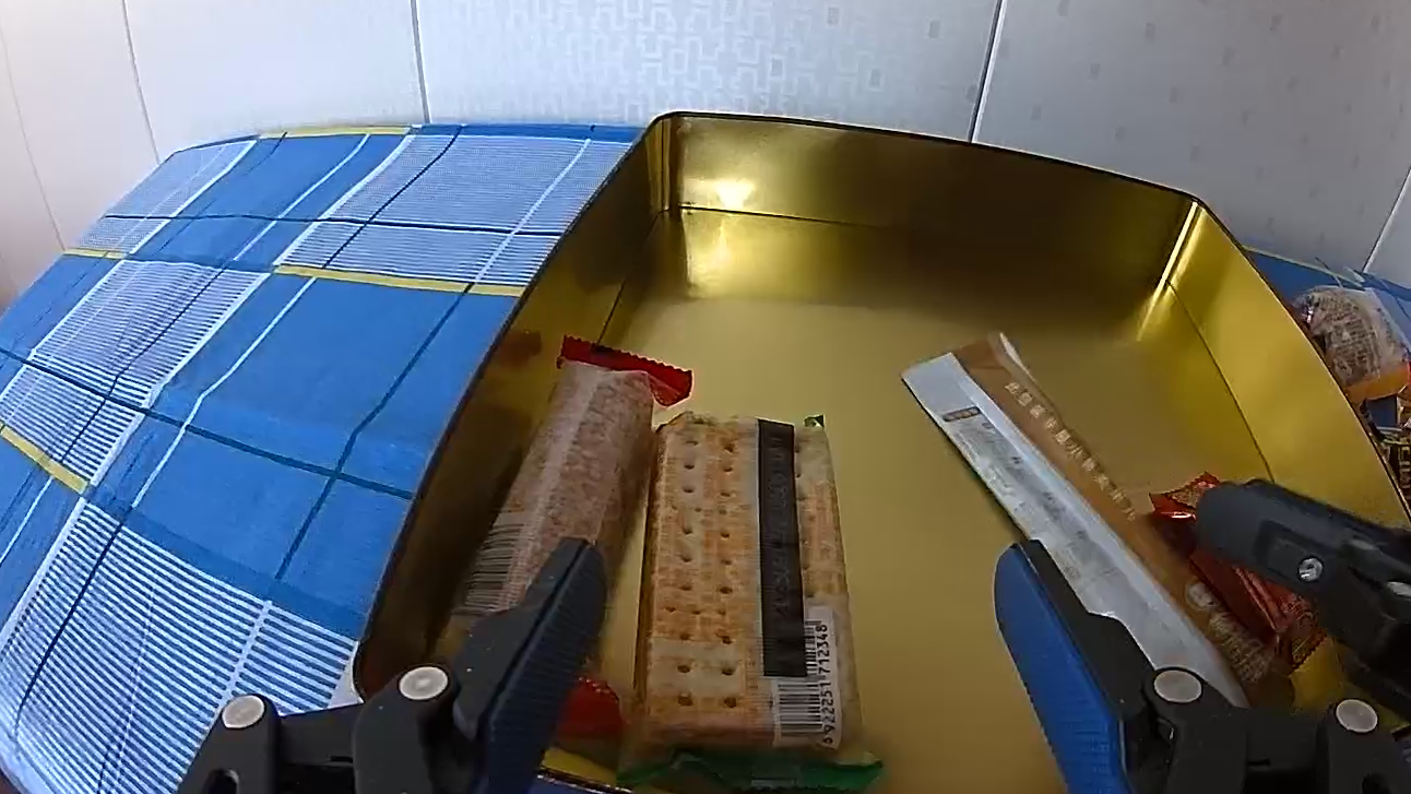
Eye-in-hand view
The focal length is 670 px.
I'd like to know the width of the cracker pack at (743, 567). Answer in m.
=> 0.049 metres
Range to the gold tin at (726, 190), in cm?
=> 31.5 centimetres
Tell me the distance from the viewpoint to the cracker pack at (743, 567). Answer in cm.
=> 15.4 centimetres
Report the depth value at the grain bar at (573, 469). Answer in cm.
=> 15.6 centimetres
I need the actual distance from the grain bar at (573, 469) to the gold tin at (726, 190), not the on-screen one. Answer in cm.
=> 19.4 centimetres
